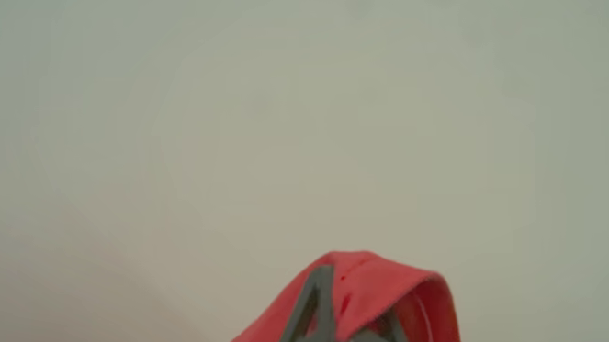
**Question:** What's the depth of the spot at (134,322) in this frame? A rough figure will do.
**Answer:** about 303 mm

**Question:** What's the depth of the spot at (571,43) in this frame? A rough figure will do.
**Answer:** about 214 mm

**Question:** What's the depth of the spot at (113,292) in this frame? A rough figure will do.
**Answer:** about 318 mm

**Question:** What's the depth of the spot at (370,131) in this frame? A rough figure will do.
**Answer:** about 231 mm

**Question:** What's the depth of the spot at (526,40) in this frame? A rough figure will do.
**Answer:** about 227 mm

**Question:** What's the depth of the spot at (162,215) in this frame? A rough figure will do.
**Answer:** about 284 mm

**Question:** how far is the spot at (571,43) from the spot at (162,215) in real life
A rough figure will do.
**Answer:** about 240 mm

